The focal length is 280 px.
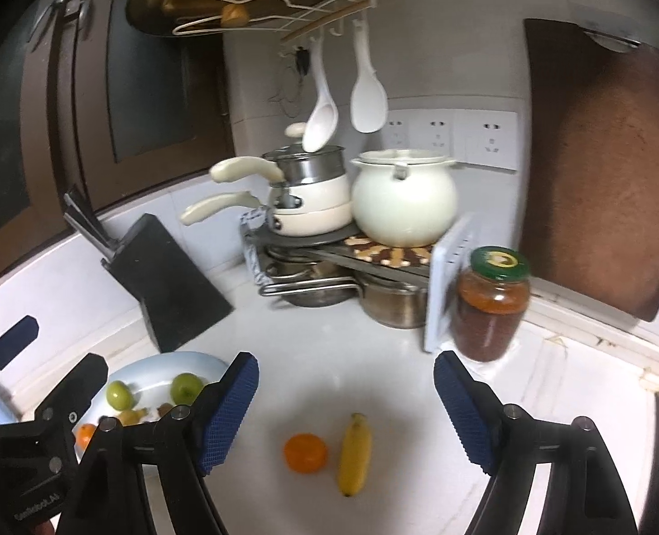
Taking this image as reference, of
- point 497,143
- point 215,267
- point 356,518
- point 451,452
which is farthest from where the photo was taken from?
point 215,267

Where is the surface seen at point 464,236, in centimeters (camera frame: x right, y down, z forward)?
(18.1, -4.4, 34.2)

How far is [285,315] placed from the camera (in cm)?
49.8

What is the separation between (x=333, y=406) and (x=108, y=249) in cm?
38.7

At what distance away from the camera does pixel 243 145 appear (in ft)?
1.837

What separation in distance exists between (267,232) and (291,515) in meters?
0.447

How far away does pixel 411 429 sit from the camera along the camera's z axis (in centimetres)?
26.9

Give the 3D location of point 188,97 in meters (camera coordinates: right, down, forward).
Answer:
(-0.311, -0.372, 0.469)

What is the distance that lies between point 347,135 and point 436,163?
267mm

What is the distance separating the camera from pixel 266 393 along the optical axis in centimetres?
34.3

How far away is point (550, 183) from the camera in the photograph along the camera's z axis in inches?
10.81

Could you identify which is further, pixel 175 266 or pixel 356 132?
pixel 356 132

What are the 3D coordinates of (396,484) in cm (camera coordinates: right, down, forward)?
(6.4, 21.7, 21.2)

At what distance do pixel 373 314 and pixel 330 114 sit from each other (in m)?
0.328

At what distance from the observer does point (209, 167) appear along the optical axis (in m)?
0.561

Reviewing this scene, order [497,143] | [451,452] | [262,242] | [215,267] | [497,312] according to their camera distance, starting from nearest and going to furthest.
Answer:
[451,452] < [497,312] < [497,143] < [262,242] < [215,267]

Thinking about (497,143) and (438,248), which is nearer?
(438,248)

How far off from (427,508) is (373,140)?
0.572 m

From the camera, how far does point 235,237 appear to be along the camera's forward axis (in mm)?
590

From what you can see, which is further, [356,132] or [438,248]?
[356,132]

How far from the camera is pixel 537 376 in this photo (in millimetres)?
286

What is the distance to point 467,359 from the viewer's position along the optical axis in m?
0.345

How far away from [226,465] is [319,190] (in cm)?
40.8
